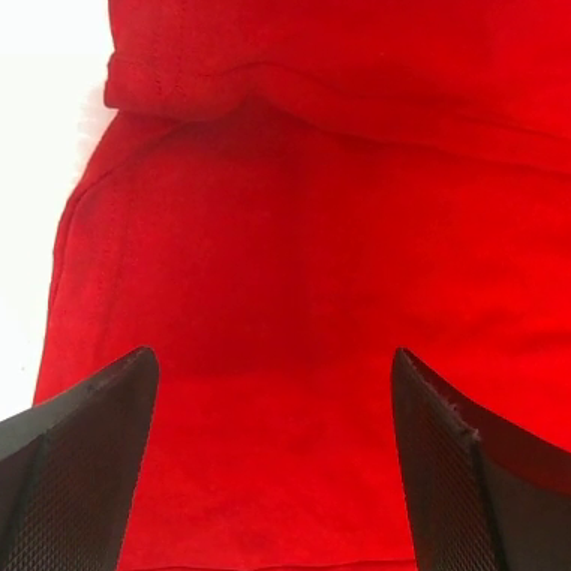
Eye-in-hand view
The red cloth at (471,146) on the left side of the tool?
no

Would the hand remain short of the red cloth at (471,146) following a 5 centimeters forward move along its axis?
yes

